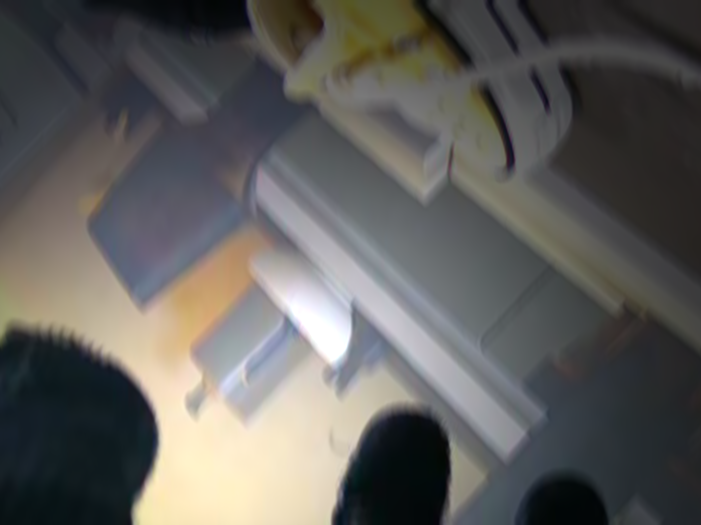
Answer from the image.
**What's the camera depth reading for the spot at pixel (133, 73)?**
36.0 inches

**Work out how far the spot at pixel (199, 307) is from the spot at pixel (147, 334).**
2.2 inches

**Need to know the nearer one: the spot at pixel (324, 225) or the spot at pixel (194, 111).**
the spot at pixel (324, 225)

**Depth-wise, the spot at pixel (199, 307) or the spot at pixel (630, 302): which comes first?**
the spot at pixel (630, 302)

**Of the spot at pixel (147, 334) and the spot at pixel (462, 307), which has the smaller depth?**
the spot at pixel (462, 307)

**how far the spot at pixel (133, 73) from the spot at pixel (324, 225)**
12.4 inches

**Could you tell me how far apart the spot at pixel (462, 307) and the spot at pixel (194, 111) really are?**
14.4 inches

